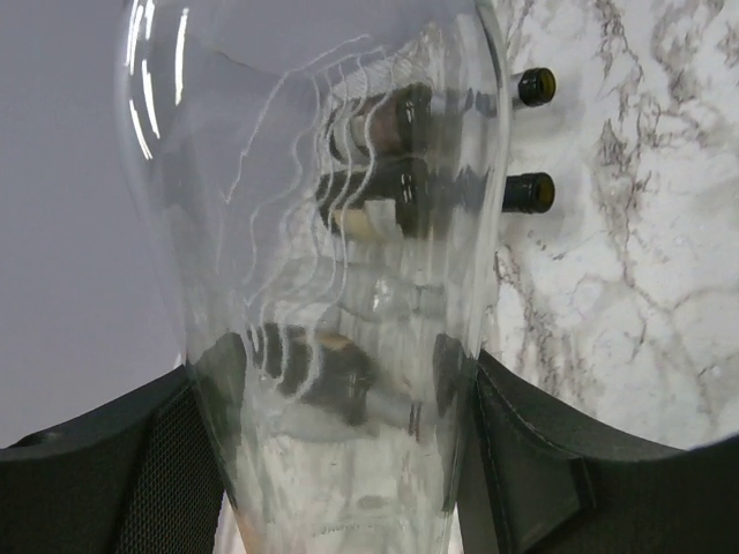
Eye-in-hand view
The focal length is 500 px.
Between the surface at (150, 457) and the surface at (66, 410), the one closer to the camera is the surface at (150, 457).
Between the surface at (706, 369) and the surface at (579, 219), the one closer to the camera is the surface at (706, 369).
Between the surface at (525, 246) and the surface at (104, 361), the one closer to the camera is the surface at (525, 246).
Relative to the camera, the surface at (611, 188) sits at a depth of thirty-six centimetres.
